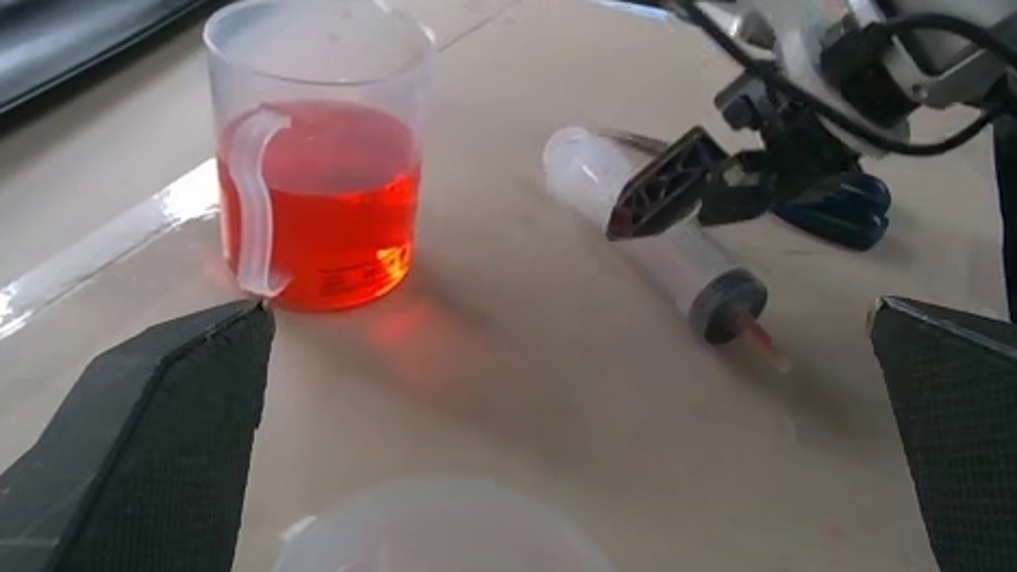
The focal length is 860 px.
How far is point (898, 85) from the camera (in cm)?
30.9
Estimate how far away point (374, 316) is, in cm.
33.9
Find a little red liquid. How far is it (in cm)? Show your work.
Position in the image: (350, 231)
Opposite edges: (272, 208), (416, 200)
Size in the image = sqrt((416 - 272)^2 + (208 - 200)^2) = 144 px
True size: about 5.4 cm
Distance = focal length * true size / size in the image = 860 * 5.4 / 144 = 32.2 cm
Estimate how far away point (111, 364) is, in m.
0.08
